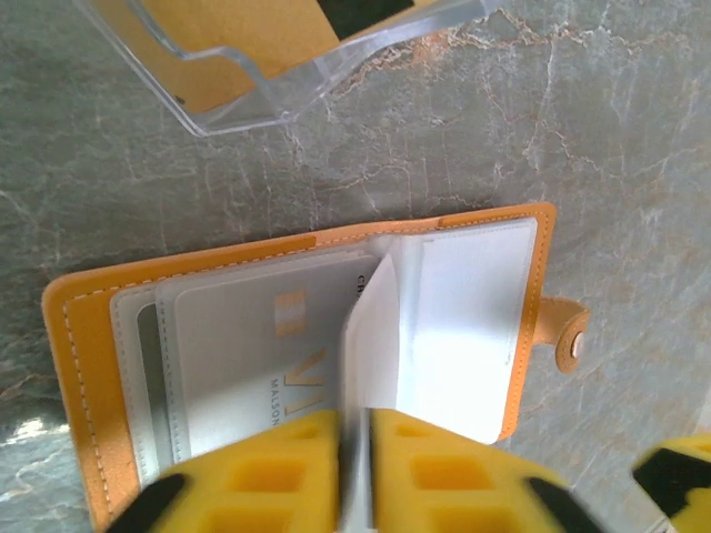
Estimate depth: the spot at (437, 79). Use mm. 126 mm
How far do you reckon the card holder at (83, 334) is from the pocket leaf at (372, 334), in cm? 6.5 cm
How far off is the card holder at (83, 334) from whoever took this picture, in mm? 81 mm
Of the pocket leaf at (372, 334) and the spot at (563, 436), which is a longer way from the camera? The spot at (563, 436)
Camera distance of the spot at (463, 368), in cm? 15.3 cm
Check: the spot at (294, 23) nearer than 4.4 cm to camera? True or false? False
